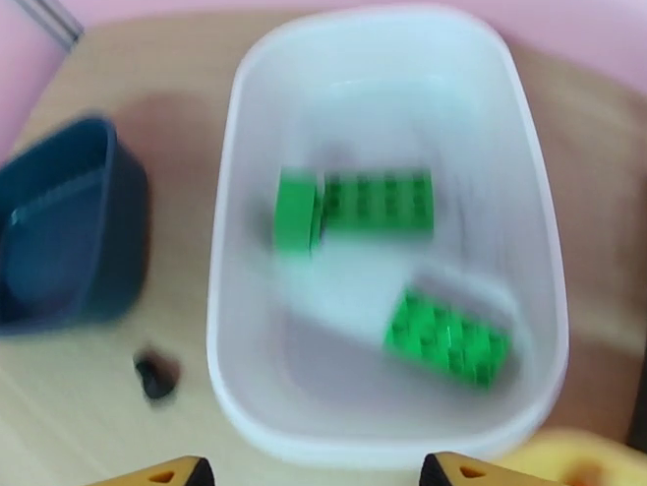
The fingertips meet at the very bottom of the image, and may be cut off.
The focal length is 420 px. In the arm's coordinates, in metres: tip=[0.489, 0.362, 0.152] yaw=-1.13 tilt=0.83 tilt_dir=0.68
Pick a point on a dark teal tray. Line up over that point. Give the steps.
Dark teal tray: at (42, 226)
Where the gripper would land: (361, 446)
Error right in the picture ≈ -0.304 m
Error up in the picture ≈ 0.166 m
Picture right, in the arm's axes = (cos(yaw), sin(yaw)) = (cos(-1.13), sin(-1.13)) = (0.427, -0.904)
Picture up, in the arm's axes = (-sin(yaw), cos(yaw)) = (0.904, 0.427)
Move = error right × picture right + error up × picture up = -0.304 × (0.427, -0.904) + 0.166 × (0.904, 0.427) = (0.020, 0.346) m
Goal = tip + move = (0.489, 0.362) + (0.020, 0.346) = (0.509, 0.708) m
Length of the move = √(0.020² + 0.346²) = 0.347 m
Lined up already (within 0.02 m)? 0.347 ≥ 0.02, so no
